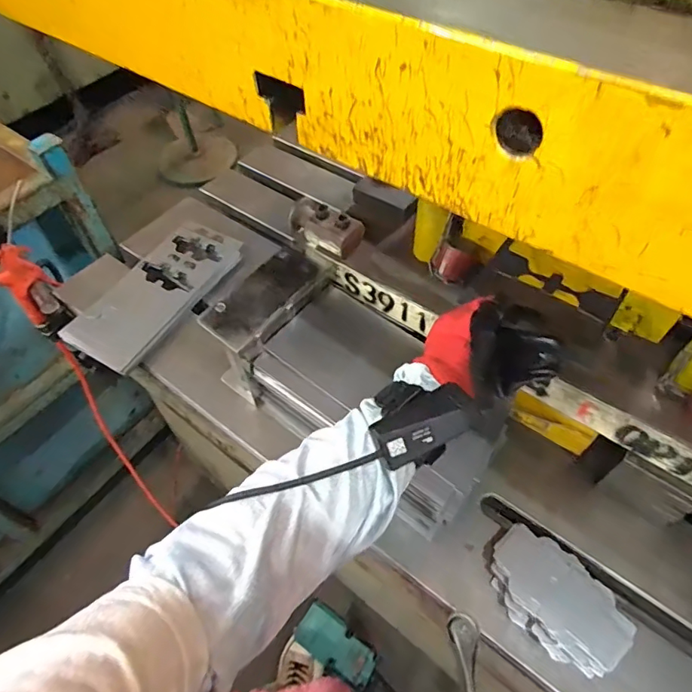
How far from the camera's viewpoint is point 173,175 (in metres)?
2.611

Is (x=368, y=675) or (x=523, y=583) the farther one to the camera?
(x=368, y=675)

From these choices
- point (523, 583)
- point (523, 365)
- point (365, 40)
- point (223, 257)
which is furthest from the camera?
point (223, 257)

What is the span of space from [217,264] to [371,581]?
703mm

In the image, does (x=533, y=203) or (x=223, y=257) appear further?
(x=223, y=257)

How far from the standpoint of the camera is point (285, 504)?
328 mm

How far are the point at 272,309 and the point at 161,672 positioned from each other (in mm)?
384

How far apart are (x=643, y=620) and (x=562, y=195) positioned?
1.673 feet

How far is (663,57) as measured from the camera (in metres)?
0.194

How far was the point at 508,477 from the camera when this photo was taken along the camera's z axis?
59.5cm

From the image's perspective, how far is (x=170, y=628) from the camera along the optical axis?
261 millimetres

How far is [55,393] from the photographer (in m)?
1.168

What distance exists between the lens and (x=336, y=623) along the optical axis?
1.197m

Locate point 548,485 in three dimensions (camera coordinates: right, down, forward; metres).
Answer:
(0.236, 0.162, 0.585)

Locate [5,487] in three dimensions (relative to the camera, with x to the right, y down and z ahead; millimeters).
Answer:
(-866, 359, 1249)

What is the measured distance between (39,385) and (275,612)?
3.492 ft

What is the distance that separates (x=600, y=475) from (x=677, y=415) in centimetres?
12.3

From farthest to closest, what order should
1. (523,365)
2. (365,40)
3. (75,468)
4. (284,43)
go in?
(75,468)
(523,365)
(284,43)
(365,40)

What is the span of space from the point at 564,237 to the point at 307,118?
164 mm

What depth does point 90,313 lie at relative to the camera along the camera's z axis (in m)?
0.709

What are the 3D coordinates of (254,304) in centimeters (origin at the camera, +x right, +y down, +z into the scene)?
(-10.5, -4.8, 56.4)

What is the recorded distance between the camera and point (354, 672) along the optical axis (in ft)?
3.727

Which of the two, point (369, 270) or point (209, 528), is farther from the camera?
point (369, 270)
